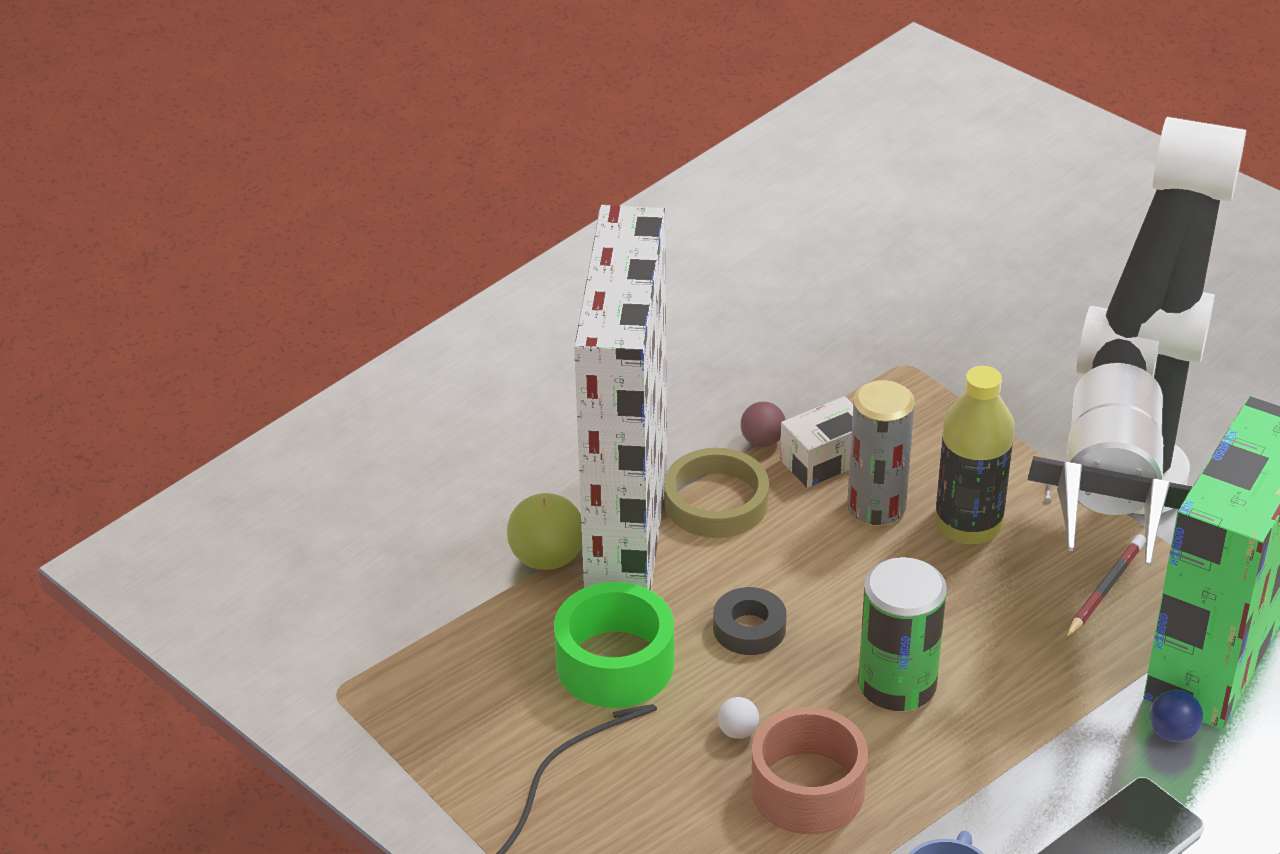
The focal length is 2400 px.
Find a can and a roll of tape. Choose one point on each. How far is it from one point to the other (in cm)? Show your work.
Can: pixel (880, 452), depth ≈ 210.0 cm
Roll of tape: pixel (616, 672), depth ≈ 197.5 cm
Difference across the image ≈ 29.2 cm
Depth difference = 210.0 - 197.5 = 12.5 cm
Distance = √(difference across the image² + depth difference²) = √(29.2² + 12.5²) = 31.8 cm
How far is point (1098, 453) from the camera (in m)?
1.928
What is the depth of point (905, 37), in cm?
277.8
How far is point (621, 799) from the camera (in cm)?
193.0
